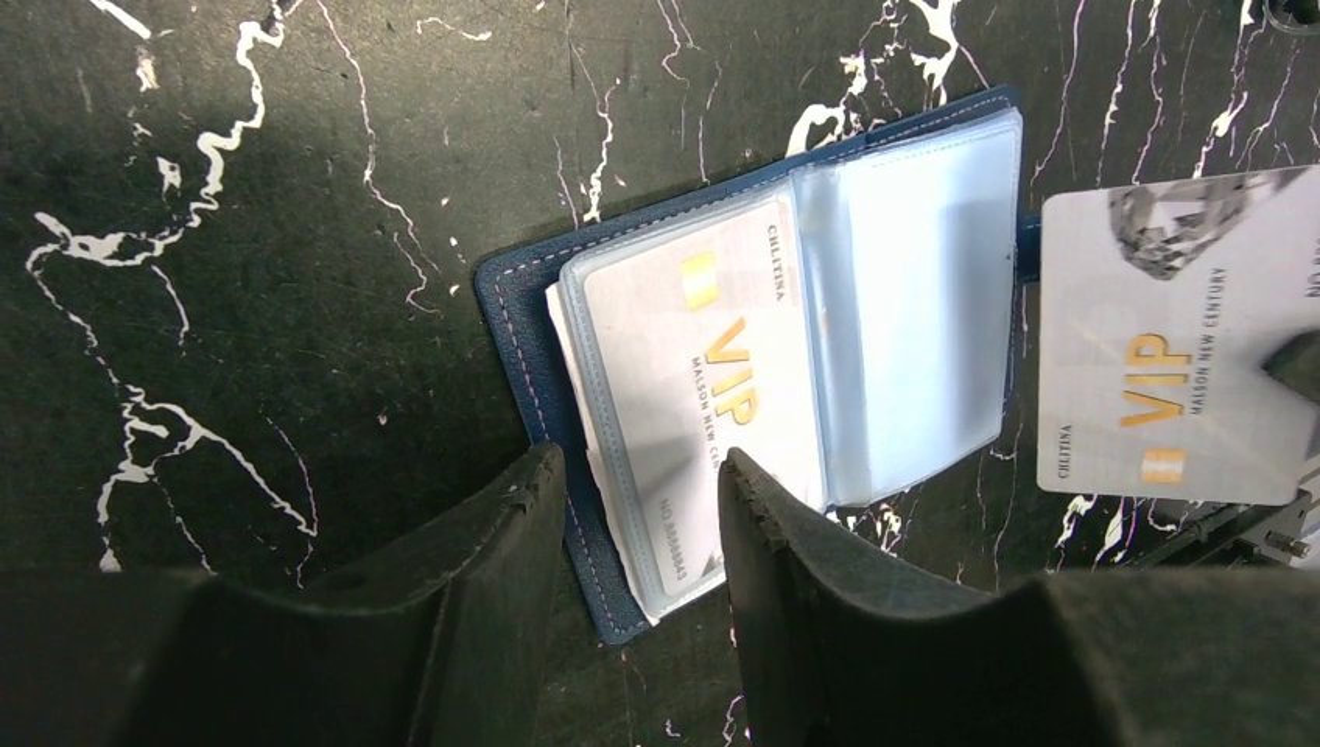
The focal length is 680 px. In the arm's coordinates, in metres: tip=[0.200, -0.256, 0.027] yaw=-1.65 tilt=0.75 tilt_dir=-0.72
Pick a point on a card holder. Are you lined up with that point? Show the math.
Card holder: pixel (516, 276)
Going straight down, the gripper lands at: (634, 457)
Offset right in the image ≈ -0.021 m
Offset up in the image ≈ 0.040 m
Image right, in the arm's axes = (cos(yaw), sin(yaw)) = (cos(-1.65), sin(-1.65)) = (-0.079, -0.997)
Image up, in the arm's axes = (-sin(yaw), cos(yaw)) = (0.997, -0.079)
Move = offset right × image right + offset up × image up = -0.021 × (-0.079, -0.997) + 0.040 × (0.997, -0.079) = (0.042, 0.018) m
New position = tip + move = (0.200, -0.256) + (0.042, 0.018) = (0.242, -0.238) m
Distance to move = √(0.042² + 0.018²) = 0.046 m
Lined up (within 0.02 m)? 0.046 ≥ 0.02, so no
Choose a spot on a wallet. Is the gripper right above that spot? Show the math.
Wallet: pixel (933, 162)
Going straight down, the gripper lands at: (634, 457)
Offset right in the image ≈ 0.079 m
Offset up in the image ≈ 0.063 m
Image right, in the arm's axes = (cos(yaw), sin(yaw)) = (cos(-1.65), sin(-1.65)) = (-0.079, -0.997)
Image up, in the arm's axes = (-sin(yaw), cos(yaw)) = (0.997, -0.079)
Move = offset right × image right + offset up × image up = 0.079 × (-0.079, -0.997) + 0.063 × (0.997, -0.079) = (0.057, -0.084) m
New position = tip + move = (0.200, -0.256) + (0.057, -0.084) = (0.257, -0.340) m
Distance to move = √(0.057² + (-0.084)²) = 0.102 m
Lined up (within 0.02 m)? 0.102 ≥ 0.02, so no
